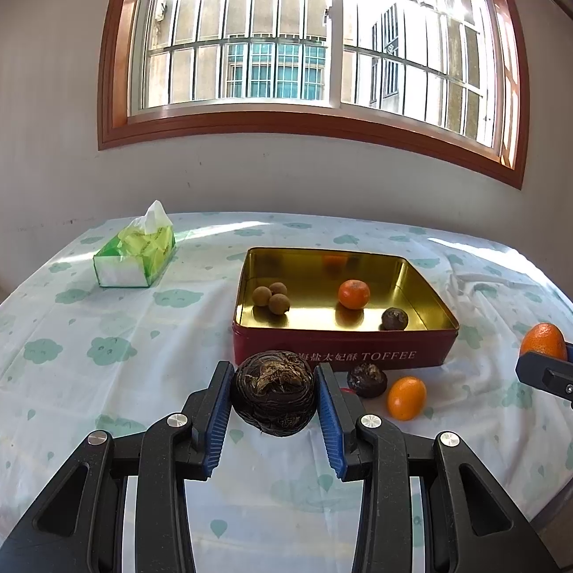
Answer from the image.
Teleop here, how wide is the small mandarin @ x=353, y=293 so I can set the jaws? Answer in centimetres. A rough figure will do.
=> Approximately 4 cm.
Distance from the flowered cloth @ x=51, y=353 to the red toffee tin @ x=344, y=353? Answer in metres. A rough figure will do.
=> About 0.33 m apart.
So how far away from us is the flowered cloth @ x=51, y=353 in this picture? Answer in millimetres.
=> 241 mm, roughly.
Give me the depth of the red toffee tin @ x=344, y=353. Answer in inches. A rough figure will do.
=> Roughly 9 in from the viewpoint.
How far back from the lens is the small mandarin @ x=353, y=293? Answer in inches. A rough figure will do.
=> The camera is 13 in from the small mandarin @ x=353, y=293.
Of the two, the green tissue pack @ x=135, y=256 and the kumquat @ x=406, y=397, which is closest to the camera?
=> It looks like the kumquat is nearer.
